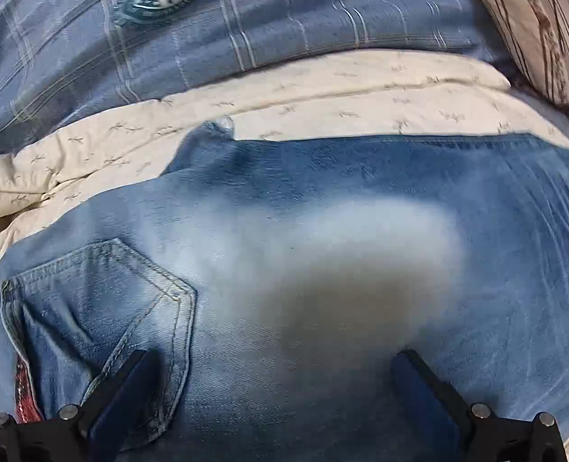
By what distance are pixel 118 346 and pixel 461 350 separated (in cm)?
15.1

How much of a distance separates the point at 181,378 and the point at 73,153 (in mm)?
350

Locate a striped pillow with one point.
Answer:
[545, 20]

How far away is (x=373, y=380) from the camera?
3.72 inches

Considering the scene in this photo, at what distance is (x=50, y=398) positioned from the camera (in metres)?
0.07

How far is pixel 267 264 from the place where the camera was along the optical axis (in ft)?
0.41

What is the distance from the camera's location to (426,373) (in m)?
0.08

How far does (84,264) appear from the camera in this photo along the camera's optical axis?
11.8cm

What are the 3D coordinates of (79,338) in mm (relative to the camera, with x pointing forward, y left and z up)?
(94, 94, -45)

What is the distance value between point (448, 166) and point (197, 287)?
6.31 inches

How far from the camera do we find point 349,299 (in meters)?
0.12

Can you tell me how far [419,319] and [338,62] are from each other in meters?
0.32

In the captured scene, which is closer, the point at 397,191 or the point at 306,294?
the point at 306,294

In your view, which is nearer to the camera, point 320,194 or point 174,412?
point 174,412

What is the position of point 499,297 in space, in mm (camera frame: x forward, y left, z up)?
(107, -109, -28)

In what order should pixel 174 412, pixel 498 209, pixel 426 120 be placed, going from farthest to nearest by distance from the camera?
pixel 426 120 → pixel 498 209 → pixel 174 412

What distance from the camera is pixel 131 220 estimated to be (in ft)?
0.44

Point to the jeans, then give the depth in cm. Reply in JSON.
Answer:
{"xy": [319, 255], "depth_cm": 12.9}

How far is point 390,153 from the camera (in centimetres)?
16.1
